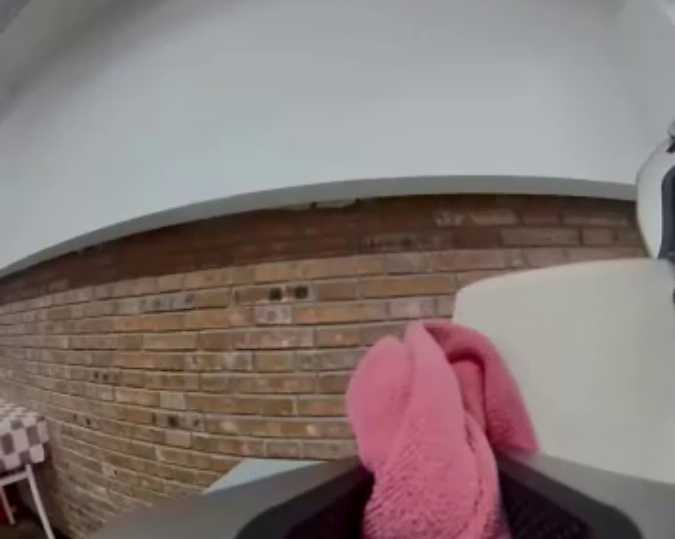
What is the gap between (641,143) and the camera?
1.550ft

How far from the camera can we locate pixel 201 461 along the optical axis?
0.742 metres

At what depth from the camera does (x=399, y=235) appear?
28.26 inches

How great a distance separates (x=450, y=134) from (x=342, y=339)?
553mm

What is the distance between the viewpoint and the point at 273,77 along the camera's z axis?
2.499ft

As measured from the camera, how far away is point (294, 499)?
0.064 metres

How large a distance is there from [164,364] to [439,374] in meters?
0.956

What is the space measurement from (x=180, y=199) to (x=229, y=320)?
34.3 cm

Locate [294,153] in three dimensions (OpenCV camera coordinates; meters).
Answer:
(-0.107, -0.273, 0.684)

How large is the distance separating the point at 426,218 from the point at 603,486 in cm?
71.4

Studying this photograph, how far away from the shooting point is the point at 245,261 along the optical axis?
81.2cm

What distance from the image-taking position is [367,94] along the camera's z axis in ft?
2.213

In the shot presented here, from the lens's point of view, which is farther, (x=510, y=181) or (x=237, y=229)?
(x=237, y=229)

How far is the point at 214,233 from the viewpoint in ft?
2.807

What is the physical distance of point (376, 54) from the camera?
700mm

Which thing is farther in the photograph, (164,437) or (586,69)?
(164,437)

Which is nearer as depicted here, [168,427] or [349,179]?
[349,179]

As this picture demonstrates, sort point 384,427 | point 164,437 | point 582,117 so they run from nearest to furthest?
point 384,427 < point 582,117 < point 164,437

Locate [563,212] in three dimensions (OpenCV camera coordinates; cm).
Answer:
(58.9, -17.7, 61.6)

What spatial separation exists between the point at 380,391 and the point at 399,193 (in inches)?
25.27

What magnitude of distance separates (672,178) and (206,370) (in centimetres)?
95.5

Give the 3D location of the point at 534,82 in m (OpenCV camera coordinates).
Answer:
(0.473, -0.517, 0.579)

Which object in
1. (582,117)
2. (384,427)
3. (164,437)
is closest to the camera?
(384,427)
